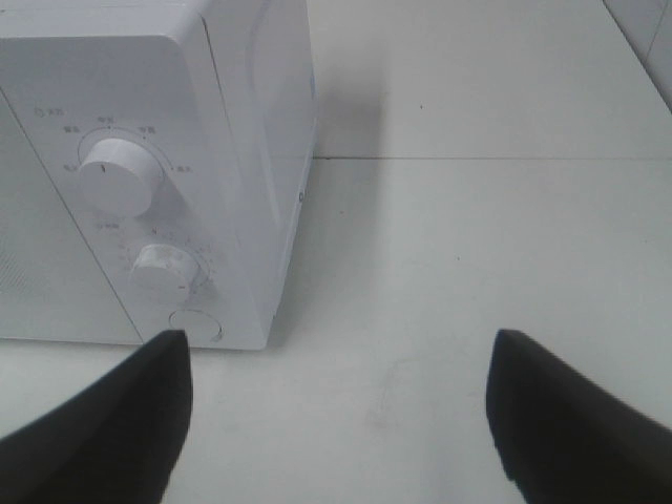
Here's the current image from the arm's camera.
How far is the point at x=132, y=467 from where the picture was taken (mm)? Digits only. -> 90
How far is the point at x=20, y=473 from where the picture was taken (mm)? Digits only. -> 64
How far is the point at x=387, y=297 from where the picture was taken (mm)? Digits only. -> 433
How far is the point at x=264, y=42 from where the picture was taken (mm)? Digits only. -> 347
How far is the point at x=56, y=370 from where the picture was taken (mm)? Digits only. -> 403
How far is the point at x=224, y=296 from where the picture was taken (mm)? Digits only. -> 343
